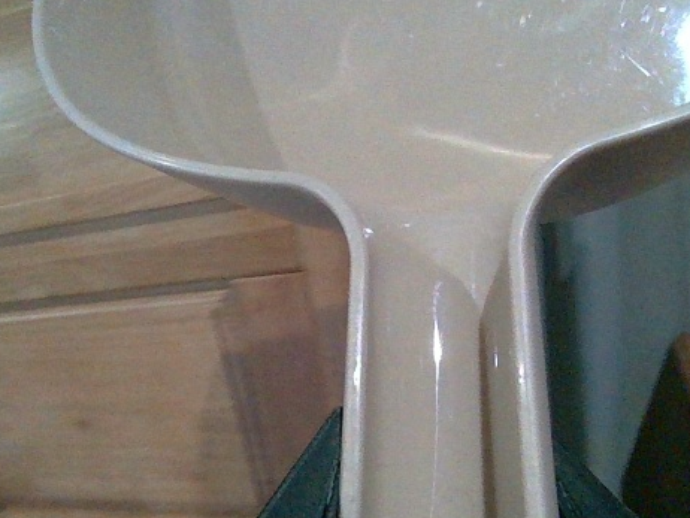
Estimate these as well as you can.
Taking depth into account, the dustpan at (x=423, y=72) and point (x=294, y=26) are 2 in apart.
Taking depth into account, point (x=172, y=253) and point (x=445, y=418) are 18 in apart.
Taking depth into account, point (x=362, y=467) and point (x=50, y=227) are 22 in apart.
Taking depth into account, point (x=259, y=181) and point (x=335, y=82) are 4 in apart.
